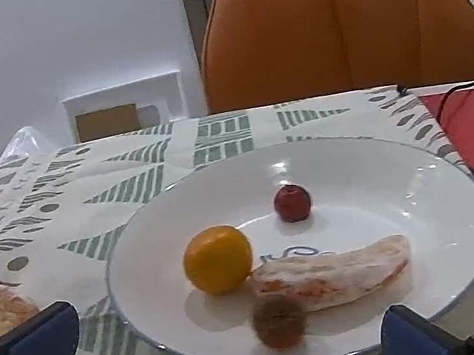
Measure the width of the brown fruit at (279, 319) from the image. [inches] 1.0
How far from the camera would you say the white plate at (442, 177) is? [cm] 26.9
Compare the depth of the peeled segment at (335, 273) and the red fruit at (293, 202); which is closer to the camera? peeled segment
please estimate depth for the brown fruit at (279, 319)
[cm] 21.9
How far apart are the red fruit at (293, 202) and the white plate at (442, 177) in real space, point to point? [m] 0.096
